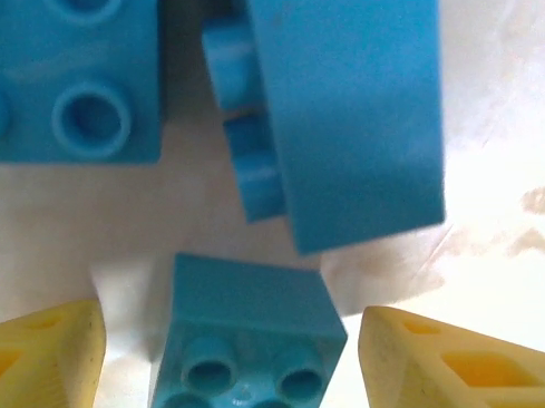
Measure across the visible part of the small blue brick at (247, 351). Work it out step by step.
Real span ≈ 3.0 cm
Edge pixels: (166, 341), (336, 363)
Apparent span = sqrt((336 - 166)^2 + (363 - 341)^2) = 171 px
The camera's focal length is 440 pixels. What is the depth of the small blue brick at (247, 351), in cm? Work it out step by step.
Depth = focal length * real span / apparent span = 440 * 3.0 / 171 = 7.7 cm
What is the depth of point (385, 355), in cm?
8.1
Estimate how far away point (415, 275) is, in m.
0.097
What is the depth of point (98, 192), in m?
0.083
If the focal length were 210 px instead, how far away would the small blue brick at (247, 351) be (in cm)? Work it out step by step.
Depth = focal length * real span / apparent span = 210 * 3.0 / 171 = 3.7 cm
